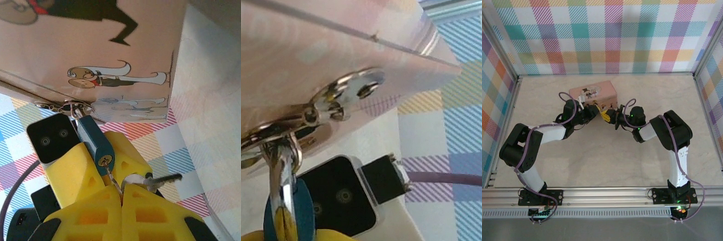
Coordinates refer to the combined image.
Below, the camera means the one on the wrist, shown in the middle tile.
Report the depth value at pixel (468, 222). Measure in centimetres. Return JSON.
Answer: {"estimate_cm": 70.2}
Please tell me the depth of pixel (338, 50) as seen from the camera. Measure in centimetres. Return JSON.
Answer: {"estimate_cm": 6.1}
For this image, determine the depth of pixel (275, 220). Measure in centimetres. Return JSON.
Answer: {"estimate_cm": 7.4}
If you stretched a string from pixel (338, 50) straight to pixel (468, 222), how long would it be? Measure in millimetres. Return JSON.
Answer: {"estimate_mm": 697}
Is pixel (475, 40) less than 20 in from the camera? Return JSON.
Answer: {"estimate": false}
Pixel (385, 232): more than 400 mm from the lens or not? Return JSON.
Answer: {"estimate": false}
